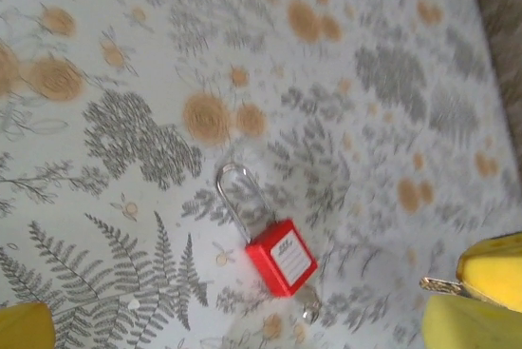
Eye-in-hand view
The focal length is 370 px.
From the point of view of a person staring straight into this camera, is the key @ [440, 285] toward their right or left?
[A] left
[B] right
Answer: [A]
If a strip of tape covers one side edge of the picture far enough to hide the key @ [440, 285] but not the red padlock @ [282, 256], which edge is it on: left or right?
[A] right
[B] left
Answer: [A]
